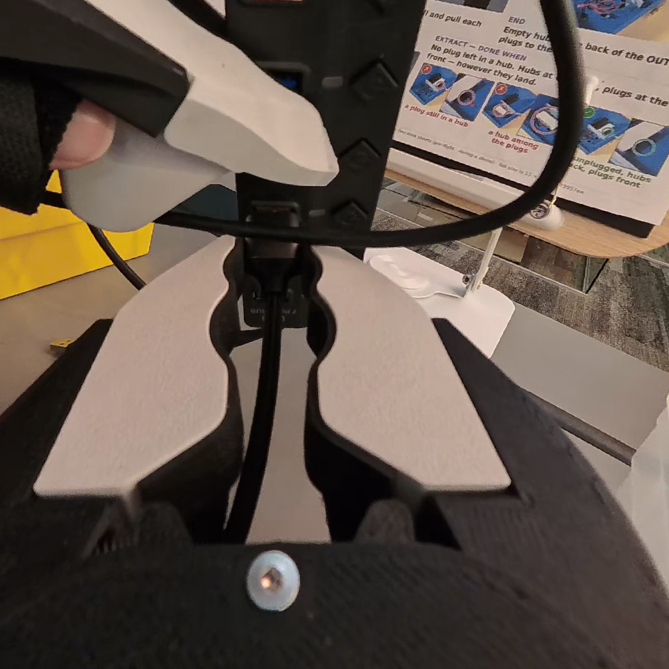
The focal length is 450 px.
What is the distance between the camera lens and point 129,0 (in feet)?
0.23

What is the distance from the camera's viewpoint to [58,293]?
0.31 metres

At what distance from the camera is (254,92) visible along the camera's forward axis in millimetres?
89

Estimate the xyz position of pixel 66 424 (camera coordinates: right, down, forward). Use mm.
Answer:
(-44, 14, 71)

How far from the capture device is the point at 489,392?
85 mm

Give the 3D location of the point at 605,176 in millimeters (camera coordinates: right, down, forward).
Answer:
(169, -105, 298)

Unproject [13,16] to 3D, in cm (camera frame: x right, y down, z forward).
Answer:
(-4.6, -4.6, 5.3)

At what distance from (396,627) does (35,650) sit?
37 mm

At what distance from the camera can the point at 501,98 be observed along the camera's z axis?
0.31 metres

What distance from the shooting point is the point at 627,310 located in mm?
2588

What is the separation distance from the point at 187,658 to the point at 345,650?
16mm

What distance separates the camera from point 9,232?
25.9cm

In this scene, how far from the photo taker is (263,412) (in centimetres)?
12.3

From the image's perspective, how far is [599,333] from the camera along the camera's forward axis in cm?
225.5
